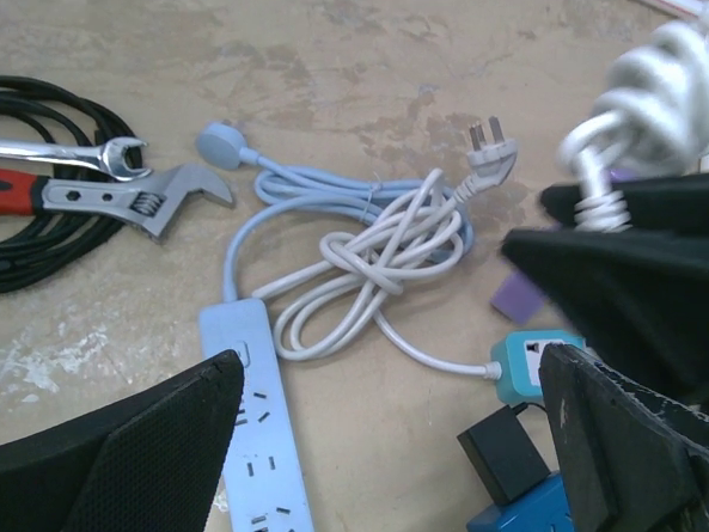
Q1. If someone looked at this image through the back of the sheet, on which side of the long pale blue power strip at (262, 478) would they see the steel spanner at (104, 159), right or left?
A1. right

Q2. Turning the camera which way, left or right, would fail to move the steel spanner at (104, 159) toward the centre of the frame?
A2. right

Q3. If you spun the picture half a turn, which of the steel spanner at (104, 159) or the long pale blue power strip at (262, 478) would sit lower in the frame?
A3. the steel spanner

